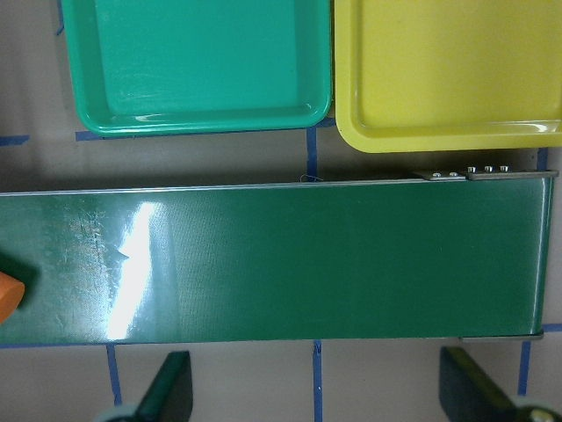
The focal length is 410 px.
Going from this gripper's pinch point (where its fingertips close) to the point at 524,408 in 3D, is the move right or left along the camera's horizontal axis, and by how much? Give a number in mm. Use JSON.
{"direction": "right", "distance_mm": 50}

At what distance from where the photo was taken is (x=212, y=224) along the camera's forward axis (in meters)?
0.377

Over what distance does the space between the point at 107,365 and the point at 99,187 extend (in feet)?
0.705

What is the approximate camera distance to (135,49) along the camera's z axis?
0.411 metres

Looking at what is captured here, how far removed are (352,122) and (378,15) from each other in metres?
0.108

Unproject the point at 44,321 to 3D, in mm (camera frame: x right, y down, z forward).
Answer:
(-236, 109, 403)

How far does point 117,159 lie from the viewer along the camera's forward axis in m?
0.438

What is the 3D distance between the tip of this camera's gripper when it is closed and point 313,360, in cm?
33.8

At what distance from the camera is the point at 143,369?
1.602 feet

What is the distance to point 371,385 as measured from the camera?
48.1 centimetres

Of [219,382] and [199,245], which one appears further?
[219,382]

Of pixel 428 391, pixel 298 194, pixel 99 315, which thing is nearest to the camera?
pixel 298 194

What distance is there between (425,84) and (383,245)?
0.169 meters

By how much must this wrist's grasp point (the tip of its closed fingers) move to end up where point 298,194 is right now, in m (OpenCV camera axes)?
(0.002, -0.072, 0.208)

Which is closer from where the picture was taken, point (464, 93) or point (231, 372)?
point (464, 93)

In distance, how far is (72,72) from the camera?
0.398 meters

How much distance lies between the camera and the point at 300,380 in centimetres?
48.3

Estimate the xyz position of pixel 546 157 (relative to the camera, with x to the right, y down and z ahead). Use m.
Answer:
(0.273, -0.055, 0.421)

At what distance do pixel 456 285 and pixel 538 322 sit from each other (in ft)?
0.290

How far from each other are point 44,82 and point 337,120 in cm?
30.6

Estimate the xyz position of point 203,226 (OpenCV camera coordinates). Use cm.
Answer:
(-7.4, 1.4, 37.8)

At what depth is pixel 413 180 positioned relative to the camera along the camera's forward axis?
1.195ft

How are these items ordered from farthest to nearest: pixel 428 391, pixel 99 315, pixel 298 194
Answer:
pixel 428 391, pixel 99 315, pixel 298 194

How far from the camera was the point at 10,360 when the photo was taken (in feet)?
1.619

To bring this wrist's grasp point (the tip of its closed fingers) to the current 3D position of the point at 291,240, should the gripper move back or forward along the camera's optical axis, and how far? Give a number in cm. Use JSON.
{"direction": "forward", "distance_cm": 21.8}

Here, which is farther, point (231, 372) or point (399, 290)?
point (231, 372)

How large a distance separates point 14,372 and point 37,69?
0.361 meters
